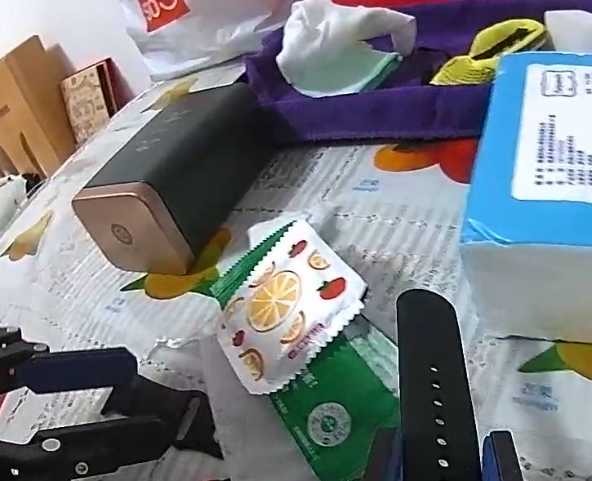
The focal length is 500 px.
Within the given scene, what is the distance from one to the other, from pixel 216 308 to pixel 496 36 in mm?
272

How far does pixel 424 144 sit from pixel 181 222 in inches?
6.13

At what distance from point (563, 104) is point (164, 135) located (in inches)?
9.00

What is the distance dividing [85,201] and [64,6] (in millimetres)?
837

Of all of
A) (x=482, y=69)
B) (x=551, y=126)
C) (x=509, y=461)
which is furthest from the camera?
(x=482, y=69)

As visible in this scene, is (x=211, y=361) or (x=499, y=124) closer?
(x=499, y=124)

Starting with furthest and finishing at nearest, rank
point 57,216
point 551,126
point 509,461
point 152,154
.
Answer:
point 57,216 → point 152,154 → point 551,126 → point 509,461

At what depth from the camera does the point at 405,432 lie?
117 mm

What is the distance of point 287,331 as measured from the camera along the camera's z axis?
0.197m

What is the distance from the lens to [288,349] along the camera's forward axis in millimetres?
193

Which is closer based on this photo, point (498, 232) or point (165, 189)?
point (498, 232)

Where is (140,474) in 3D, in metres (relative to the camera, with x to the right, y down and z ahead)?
(-0.076, 0.100, 0.204)

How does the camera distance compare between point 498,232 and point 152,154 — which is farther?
point 152,154

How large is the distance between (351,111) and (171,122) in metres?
0.119

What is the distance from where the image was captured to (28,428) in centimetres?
25.2

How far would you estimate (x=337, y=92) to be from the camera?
0.372 m

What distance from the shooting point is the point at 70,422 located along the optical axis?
0.800ft

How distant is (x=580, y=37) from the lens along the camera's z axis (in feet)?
0.844

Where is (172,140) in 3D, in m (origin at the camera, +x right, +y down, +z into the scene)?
(-0.077, -0.061, 0.298)

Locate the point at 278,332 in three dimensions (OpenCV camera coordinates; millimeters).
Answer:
(-8, 36, 200)

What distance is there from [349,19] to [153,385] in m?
0.293

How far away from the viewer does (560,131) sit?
0.181 metres

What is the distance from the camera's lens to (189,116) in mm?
319
